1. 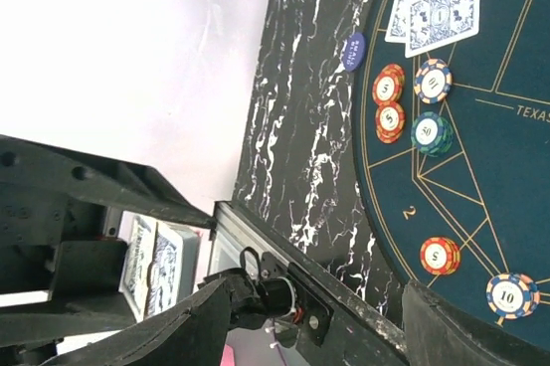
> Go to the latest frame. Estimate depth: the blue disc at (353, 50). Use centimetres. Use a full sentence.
The camera is separated from the blue disc at (353, 50) by 50.4cm.
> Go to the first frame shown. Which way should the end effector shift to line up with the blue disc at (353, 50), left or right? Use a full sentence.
Compared with the jaws, the blue disc at (353, 50) is off to the right.
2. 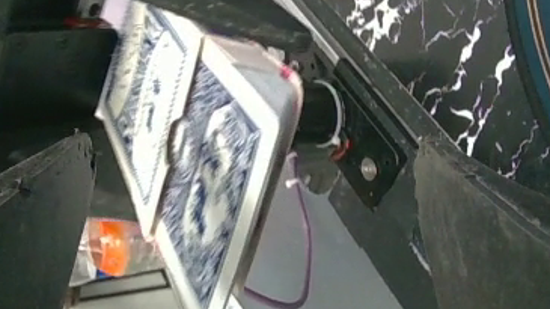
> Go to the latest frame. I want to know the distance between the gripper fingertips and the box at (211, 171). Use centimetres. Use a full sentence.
The Euclidean distance from the gripper fingertips to the box at (211, 171) is 1.1cm.
